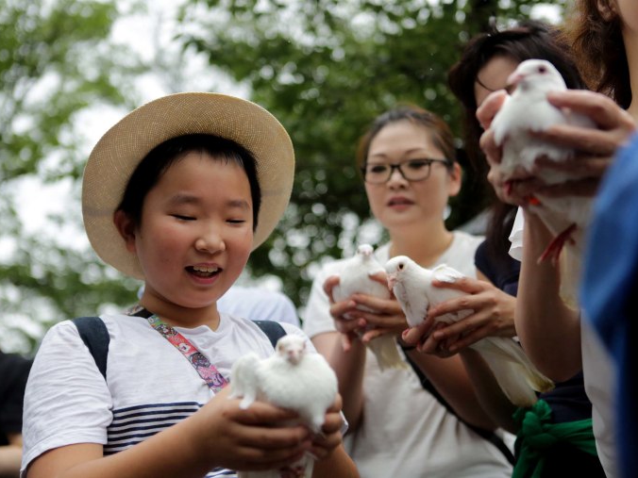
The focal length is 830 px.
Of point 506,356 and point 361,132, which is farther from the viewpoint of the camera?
point 361,132

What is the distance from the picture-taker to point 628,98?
2.61 metres

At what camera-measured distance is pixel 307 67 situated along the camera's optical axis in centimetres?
812

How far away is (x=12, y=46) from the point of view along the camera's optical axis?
13.6 m

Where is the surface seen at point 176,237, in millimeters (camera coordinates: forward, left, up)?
(2420, 415, 6)

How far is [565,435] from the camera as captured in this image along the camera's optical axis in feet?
9.16

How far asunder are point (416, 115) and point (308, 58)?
3888mm

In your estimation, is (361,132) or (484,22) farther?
(361,132)

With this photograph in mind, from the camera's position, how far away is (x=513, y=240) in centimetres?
250

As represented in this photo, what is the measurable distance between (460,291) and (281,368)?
1.24 metres

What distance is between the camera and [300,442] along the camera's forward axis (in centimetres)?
175

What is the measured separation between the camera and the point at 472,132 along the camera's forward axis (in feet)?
12.7

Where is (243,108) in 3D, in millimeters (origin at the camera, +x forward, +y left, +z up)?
(2699, 248, 424)

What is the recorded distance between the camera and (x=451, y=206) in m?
7.79

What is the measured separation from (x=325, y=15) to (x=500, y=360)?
18.8ft

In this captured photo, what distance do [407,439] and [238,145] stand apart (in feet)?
5.16

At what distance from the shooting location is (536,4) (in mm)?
6659

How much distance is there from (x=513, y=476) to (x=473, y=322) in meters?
0.59

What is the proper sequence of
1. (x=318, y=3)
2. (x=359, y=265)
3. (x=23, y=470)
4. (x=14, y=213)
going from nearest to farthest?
(x=23, y=470)
(x=359, y=265)
(x=318, y=3)
(x=14, y=213)

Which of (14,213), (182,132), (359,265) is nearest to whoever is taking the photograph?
(182,132)

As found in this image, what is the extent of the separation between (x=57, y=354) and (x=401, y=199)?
7.31 feet

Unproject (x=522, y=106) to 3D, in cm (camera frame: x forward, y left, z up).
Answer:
(165, -40, 26)

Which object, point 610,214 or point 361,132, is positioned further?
point 361,132
